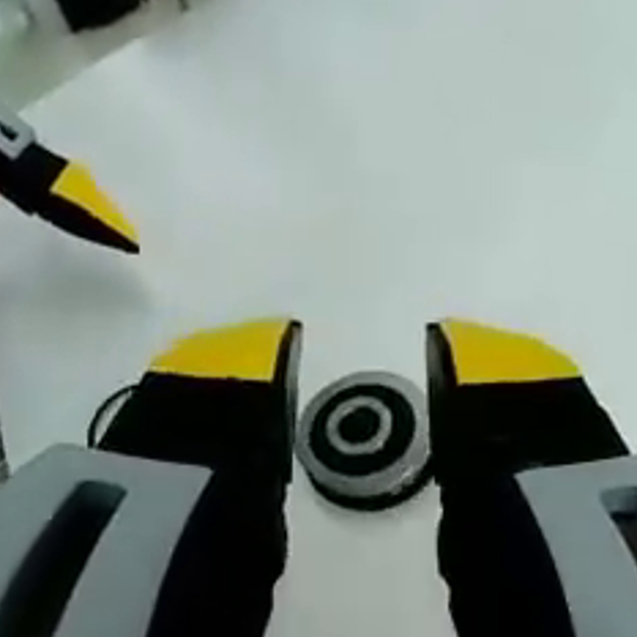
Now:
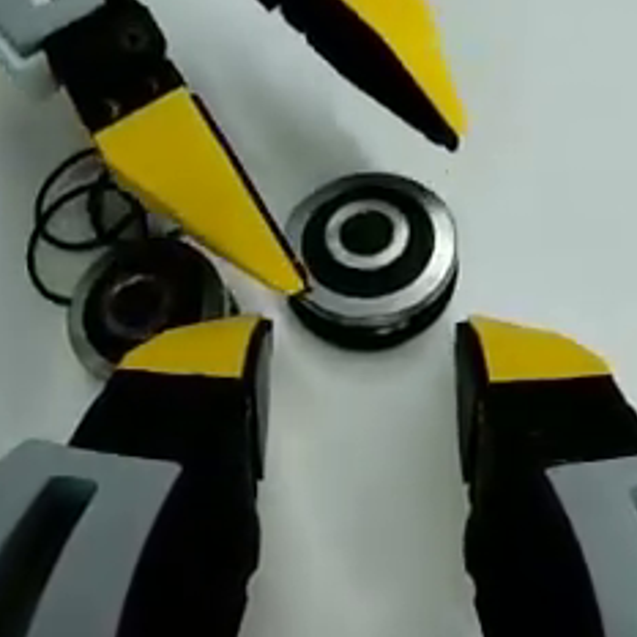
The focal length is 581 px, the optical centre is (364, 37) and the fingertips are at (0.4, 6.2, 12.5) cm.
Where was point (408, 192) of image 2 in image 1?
[387, 385]
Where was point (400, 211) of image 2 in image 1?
[384, 404]
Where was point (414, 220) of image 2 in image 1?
[396, 409]
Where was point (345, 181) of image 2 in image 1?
[335, 386]
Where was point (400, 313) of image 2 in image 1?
[393, 484]
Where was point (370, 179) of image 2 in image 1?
[355, 380]
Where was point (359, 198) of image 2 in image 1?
[350, 397]
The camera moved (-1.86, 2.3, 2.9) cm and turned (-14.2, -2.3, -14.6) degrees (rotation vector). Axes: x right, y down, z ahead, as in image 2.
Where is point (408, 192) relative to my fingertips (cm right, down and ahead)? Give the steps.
Same point in image 1: (387, 385)
Lens distortion: too large to triangulate
Estimated depth ≈ 13.9 cm
Right of the camera = (x - centre x) * depth / focal length = (408 - 364) * 13.9 / 581 = 1.1 cm
Down from the camera = (y - centre y) * depth / focal length = (192 - 37) * 13.9 / 581 = 3.7 cm
From the fingertips = (right, down, depth) - fingertips = (1.1, 3.7, 13.9) - (0.4, 6.2, 12.5) = (0.7, -2.5, 1.4) cm
If I closed now, would that point be between the fingertips? no
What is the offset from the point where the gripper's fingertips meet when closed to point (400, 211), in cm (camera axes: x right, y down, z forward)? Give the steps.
Same point in image 1: (384, 404)
Lens distortion: too large to triangulate
Estimated depth ≈ 13.4 cm
Right of the camera = (x - centre x) * depth / focal length = (400 - 364) * 13.4 / 581 = 0.8 cm
Down from the camera = (y - centre y) * depth / focal length = (211 - 37) * 13.4 / 581 = 4.0 cm
From the fingertips = (right, down, depth) - fingertips = (0.8, 4.0, 13.4) - (0.4, 6.2, 12.5) = (0.4, -2.2, 0.9) cm
If I closed now, would that point be between the fingertips? no
